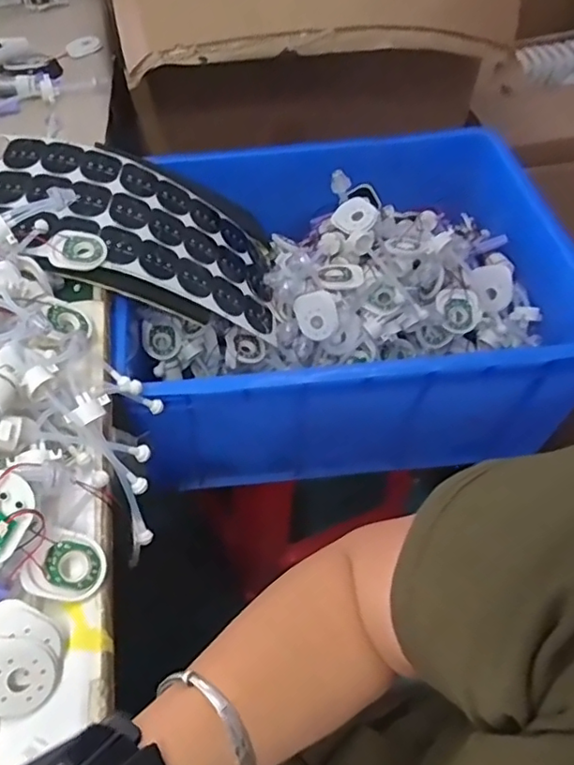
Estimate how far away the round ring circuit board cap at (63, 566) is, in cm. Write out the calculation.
Endpoints: (19, 570), (107, 570)
True size ≈ 6.5 cm
Size in the image = 107 − 19 = 88 px
Focal length ≈ 570 px
Depth = focal length × true size ÷ size in the image = 570 × 6.5 ÷ 88 = 42.1 cm
